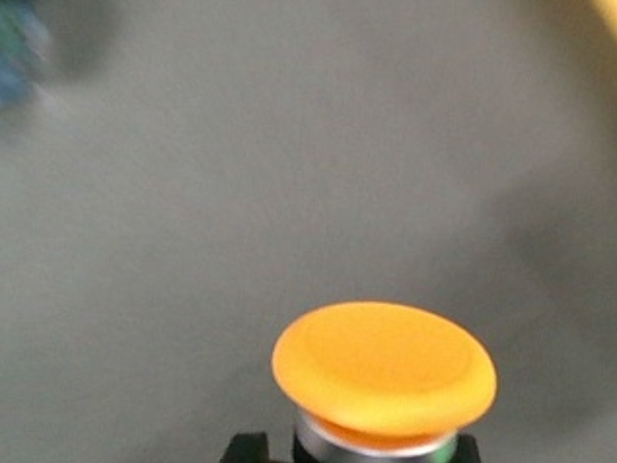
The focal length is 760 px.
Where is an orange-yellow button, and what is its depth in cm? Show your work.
Location: (378, 370)
Endpoints: (275, 371), (493, 371)
Size in the image = 493 − 275 = 218 px
Real size ≈ 3.7 cm
Distance = focal length × real size ÷ size in the image = 760 × 3.7 ÷ 218 = 12.9 cm
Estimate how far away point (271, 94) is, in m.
0.204
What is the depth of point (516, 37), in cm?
20.1
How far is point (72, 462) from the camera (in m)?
0.233
